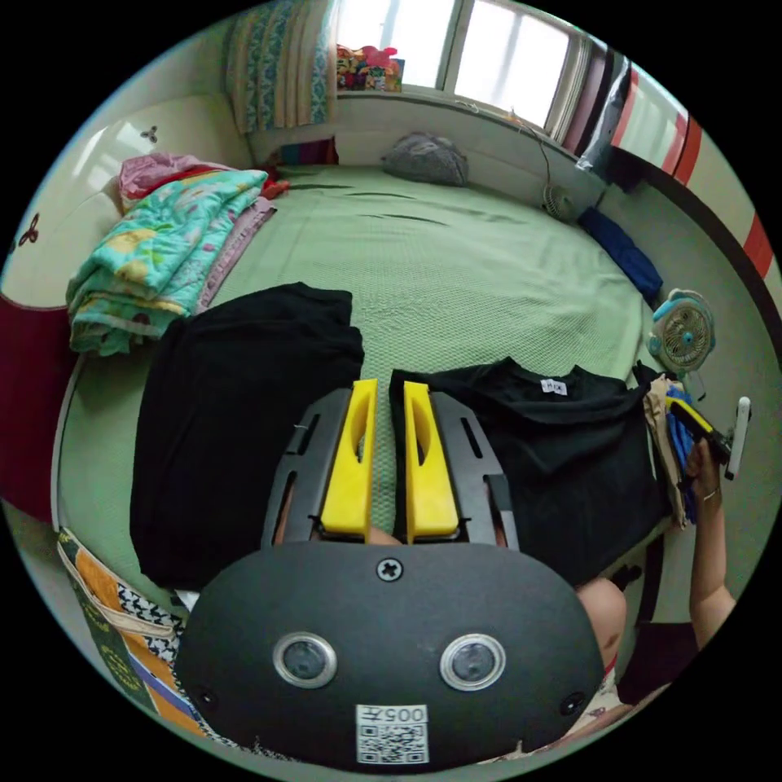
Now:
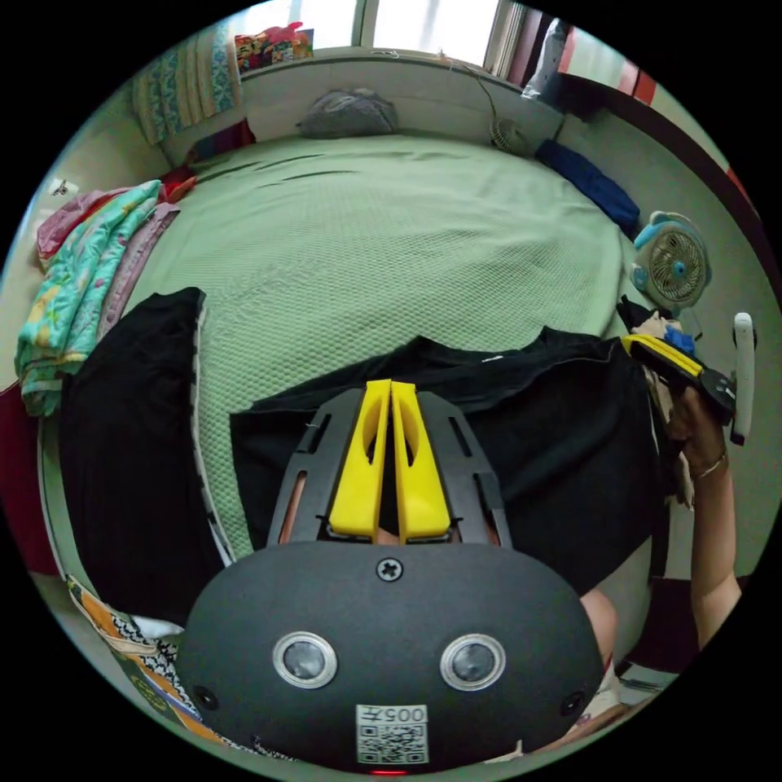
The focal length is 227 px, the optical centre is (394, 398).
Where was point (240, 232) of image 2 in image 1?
[358, 253]
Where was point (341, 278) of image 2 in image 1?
[459, 320]
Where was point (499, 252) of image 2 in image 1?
[556, 319]
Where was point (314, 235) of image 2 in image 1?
[430, 278]
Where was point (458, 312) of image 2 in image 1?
[533, 361]
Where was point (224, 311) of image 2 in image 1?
[364, 319]
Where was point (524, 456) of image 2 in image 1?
[569, 462]
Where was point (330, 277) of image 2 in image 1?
[451, 317]
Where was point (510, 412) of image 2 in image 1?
[563, 431]
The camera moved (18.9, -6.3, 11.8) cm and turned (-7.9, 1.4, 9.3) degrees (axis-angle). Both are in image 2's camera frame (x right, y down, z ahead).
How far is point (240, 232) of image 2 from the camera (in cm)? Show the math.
Match in image 1: (358, 253)
Lens distortion: too large to triangulate
Depth by eye ≈ 39.1 cm
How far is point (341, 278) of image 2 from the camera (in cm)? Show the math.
Match in image 1: (459, 320)
Lens distortion: too large to triangulate
Depth by eye ≈ 34.3 cm
